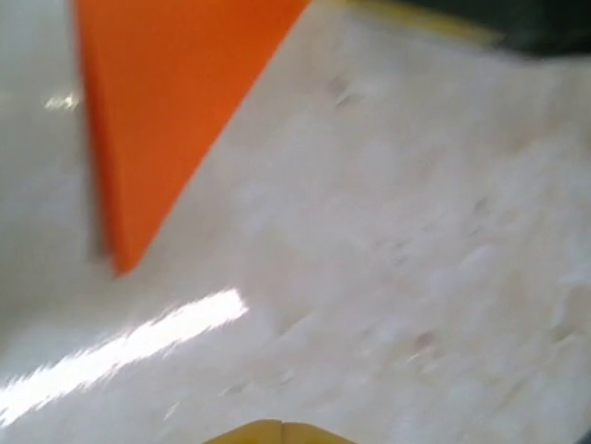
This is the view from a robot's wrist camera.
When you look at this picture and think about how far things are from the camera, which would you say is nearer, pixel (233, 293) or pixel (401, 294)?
That's pixel (233, 293).

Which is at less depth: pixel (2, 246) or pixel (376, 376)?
Pixel (2, 246) is nearer.

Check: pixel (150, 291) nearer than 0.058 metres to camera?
Nope

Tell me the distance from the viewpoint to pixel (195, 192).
Somewhere near 0.136 metres.

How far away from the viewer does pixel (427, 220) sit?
Pixel (427, 220) sits about 0.191 metres away.

